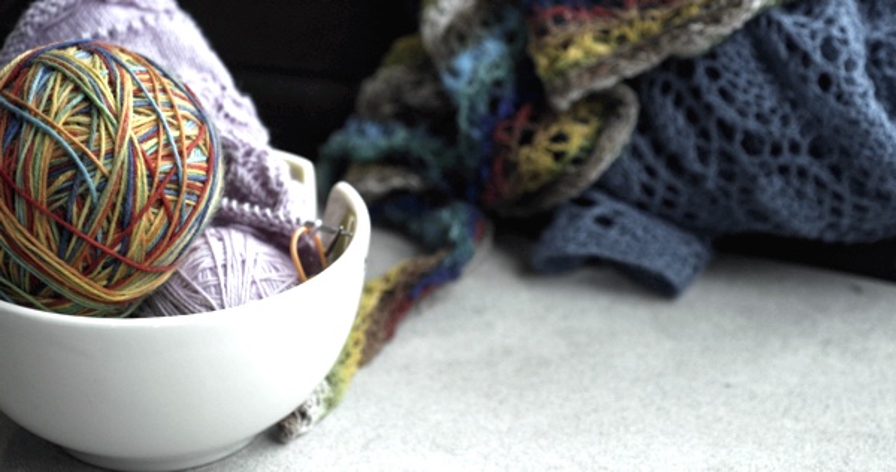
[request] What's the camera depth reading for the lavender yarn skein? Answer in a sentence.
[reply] The camera sees the lavender yarn skein at a depth of 28 in.
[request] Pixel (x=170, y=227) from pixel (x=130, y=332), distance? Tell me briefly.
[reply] From pixel (x=170, y=227) to pixel (x=130, y=332) it is 2 in.
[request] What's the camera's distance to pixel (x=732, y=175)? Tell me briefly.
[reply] Pixel (x=732, y=175) sits 36 in from the camera.
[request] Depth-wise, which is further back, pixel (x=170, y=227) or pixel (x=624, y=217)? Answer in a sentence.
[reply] Seen from the camera, of pixel (x=170, y=227) and pixel (x=624, y=217) the further one is pixel (x=624, y=217).
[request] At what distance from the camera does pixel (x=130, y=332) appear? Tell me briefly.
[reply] The distance from the camera to pixel (x=130, y=332) is 26 in.
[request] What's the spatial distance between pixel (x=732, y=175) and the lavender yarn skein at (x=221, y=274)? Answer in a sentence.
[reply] A straight line from pixel (x=732, y=175) to the lavender yarn skein at (x=221, y=274) would be 13 in long.
